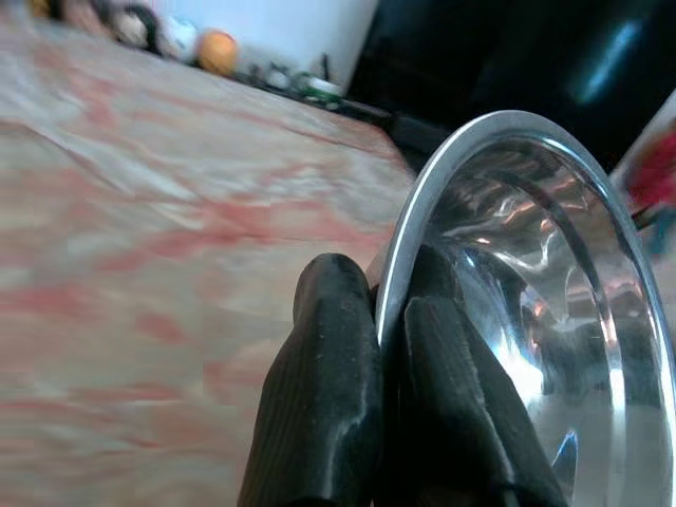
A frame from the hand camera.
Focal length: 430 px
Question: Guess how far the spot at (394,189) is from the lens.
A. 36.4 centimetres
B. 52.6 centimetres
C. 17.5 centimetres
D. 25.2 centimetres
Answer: B.

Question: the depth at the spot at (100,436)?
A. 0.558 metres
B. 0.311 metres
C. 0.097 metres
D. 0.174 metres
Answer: D.

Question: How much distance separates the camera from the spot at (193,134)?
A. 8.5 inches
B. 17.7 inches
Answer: B.

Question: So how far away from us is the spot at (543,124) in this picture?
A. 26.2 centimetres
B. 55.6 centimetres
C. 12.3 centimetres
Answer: C.

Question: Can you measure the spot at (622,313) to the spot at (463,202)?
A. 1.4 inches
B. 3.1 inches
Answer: B.

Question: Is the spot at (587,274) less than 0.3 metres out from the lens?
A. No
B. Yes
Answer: B.

